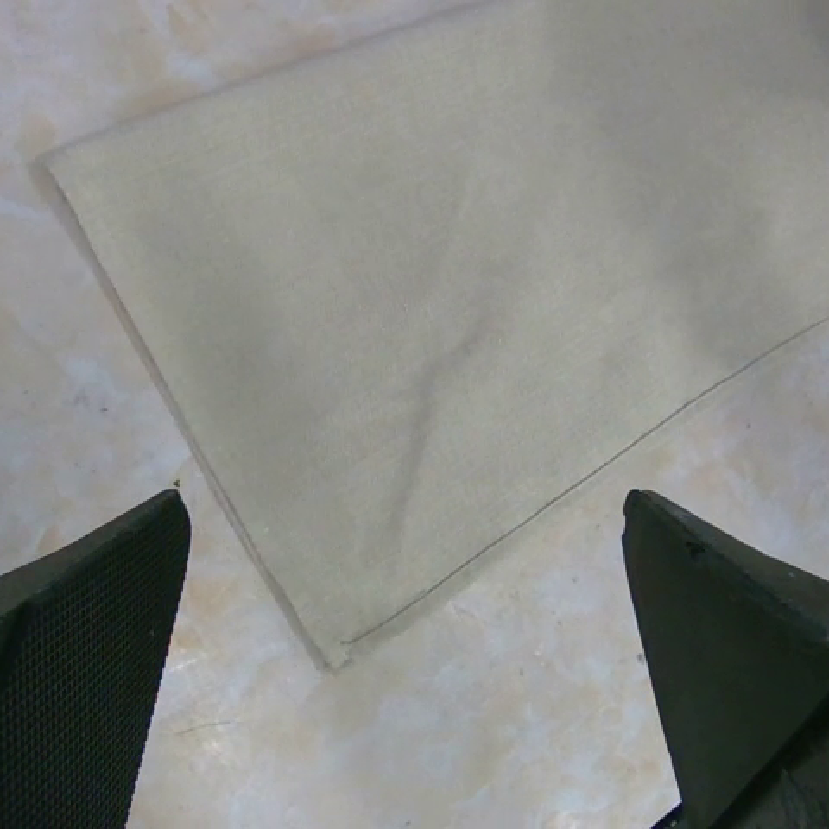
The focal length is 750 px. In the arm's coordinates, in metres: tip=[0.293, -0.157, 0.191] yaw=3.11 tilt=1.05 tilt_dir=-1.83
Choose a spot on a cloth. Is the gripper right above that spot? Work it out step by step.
Cloth: at (456, 242)
Going straight down, the gripper lands at: (251, 516)
Error right in the image ≈ 0.094 m
Error up in the image ≈ 0.130 m
Image right, in the arm's axes = (cos(yaw), sin(yaw)) = (cos(3.11), sin(3.11)) = (-1.000, 0.032)
Image up, in the arm's axes = (-sin(yaw), cos(yaw)) = (-0.032, -1.000)
Move = error right × image right + error up × image up = 0.094 × (-1.000, 0.032) + 0.130 × (-0.032, -1.000) = (-0.098, -0.127) m
New position = tip + move = (0.293, -0.157) + (-0.098, -0.127) = (0.195, -0.284) m
Length of the move = √((-0.098)² + (-0.127)²) = 0.160 m
Lined up (within 0.02 m)? 0.160 ≥ 0.02, so no
